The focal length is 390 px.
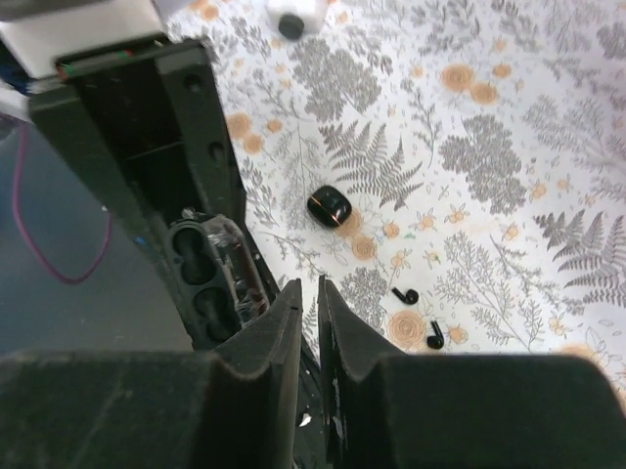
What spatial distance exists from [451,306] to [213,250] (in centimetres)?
33.3

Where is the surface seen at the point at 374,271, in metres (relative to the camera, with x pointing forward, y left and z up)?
(0.458, -0.072, -0.039)

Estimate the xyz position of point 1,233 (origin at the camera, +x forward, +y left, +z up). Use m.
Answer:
(0.597, 0.491, 0.009)

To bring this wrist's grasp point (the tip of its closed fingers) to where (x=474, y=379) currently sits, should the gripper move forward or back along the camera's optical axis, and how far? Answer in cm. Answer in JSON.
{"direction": "back", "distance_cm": 11.7}

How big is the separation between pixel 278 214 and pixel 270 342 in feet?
1.371

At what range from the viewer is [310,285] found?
1.544 ft

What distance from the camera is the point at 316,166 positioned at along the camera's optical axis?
1.665 ft

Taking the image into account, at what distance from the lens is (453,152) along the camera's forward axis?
1.550ft

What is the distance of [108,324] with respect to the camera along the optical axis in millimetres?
518

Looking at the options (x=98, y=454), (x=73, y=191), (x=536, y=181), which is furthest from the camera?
(x=73, y=191)

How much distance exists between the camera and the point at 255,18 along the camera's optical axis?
0.592 meters

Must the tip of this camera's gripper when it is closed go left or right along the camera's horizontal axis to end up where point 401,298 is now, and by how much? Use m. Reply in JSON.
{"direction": "right", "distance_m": 0.102}

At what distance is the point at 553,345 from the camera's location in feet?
1.310

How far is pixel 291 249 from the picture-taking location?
487 mm

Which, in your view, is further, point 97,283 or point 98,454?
point 97,283

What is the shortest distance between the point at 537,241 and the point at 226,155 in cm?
38.0

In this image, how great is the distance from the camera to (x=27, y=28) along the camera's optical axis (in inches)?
5.93

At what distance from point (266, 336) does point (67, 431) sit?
0.063 metres

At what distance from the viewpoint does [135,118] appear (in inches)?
6.96

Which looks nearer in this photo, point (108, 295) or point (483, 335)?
point (483, 335)

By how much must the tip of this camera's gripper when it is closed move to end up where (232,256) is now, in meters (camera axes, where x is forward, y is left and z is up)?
(0.023, 0.035, 0.011)

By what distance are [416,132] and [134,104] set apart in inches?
15.30

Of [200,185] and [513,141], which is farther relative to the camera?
[513,141]

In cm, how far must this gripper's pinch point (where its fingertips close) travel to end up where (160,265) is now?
8.4

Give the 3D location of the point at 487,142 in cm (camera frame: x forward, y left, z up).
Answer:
(46.7, -21.3, 11.8)

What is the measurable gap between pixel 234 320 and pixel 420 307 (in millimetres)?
297

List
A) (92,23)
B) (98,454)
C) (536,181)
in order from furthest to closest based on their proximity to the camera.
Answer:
(536,181), (92,23), (98,454)
